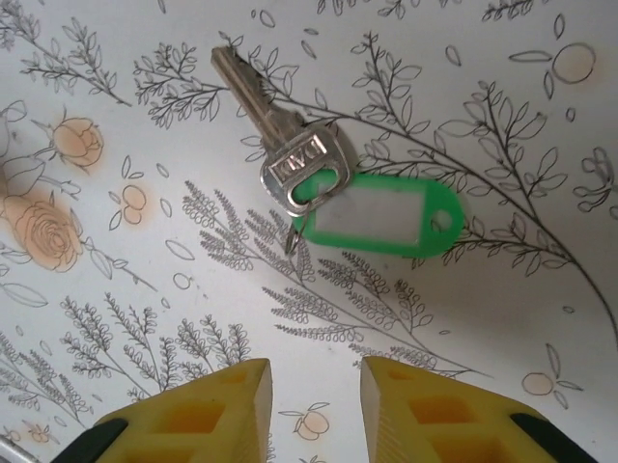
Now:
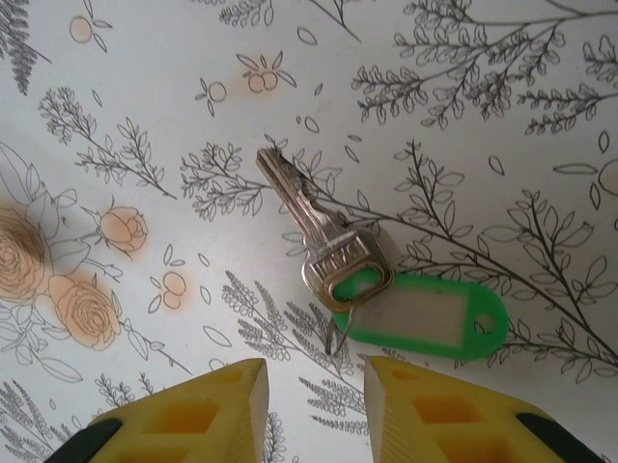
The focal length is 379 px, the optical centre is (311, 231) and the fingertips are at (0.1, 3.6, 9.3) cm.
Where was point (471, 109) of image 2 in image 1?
out of view
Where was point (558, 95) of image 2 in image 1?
out of view
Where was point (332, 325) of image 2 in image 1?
[292, 230]
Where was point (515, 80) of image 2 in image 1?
out of view
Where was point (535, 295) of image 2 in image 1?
[489, 190]
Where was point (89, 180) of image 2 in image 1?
[37, 90]
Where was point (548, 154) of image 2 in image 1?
[505, 42]
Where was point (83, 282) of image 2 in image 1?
[40, 201]
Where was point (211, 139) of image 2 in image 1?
[164, 39]
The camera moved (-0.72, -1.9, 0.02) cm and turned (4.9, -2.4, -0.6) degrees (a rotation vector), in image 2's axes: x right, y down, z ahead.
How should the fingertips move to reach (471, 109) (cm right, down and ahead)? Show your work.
Same point in image 1: out of view, so can't triangulate
Estimated depth: about 9.6 cm
Right of the camera = (x - centre x) * depth / focal length = (471 - 311) * 9.6 / 379 = 4.1 cm
Down from the camera = (y - centre y) * depth / focal length = (109 - 231) * 9.6 / 379 = -3.1 cm
Offset = (right, down, depth) - fingertips = (4.1, -3.1, 9.6) - (0.1, 3.6, 9.3) = (4.0, -6.7, 0.3) cm
Between the fingers? no
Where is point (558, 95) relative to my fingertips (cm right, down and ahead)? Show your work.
Same point in image 1: out of view, so can't triangulate
Estimated depth: about 9.0 cm
Right of the camera: about 6.0 cm
Down from the camera: about -3.3 cm
Offset = (right, down, depth) - fingertips = (6.0, -3.3, 9.0) - (0.1, 3.6, 9.3) = (5.9, -6.9, -0.3) cm
Between the fingers? no
